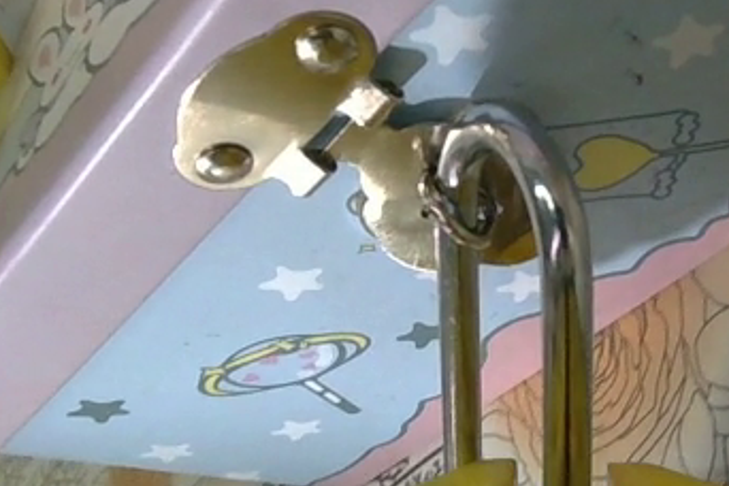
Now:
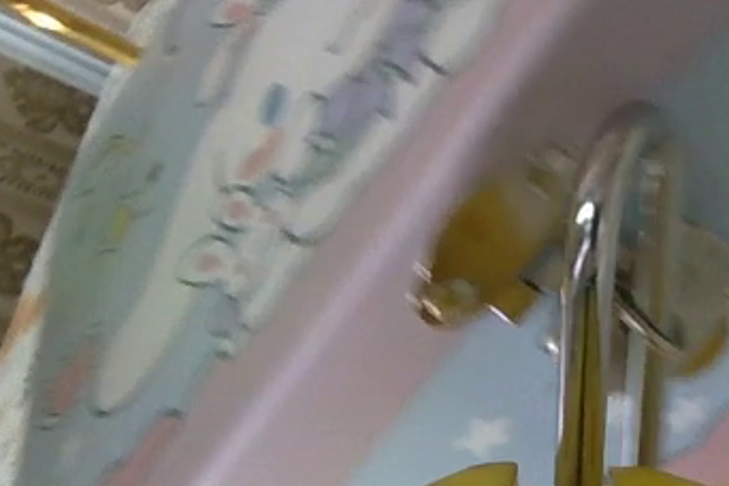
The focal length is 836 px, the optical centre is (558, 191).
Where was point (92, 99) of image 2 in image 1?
out of view
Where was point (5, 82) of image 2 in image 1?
out of view
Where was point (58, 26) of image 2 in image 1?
out of view
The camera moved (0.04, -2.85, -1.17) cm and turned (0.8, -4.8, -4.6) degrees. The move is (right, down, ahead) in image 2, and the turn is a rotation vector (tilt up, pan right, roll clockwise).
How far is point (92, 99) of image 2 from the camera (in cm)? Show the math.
In image 1: out of view, so can't triangulate
Depth by eye ≈ 68.3 cm
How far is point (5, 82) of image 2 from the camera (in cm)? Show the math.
In image 1: out of view, so can't triangulate
Depth by eye ≈ 63.8 cm
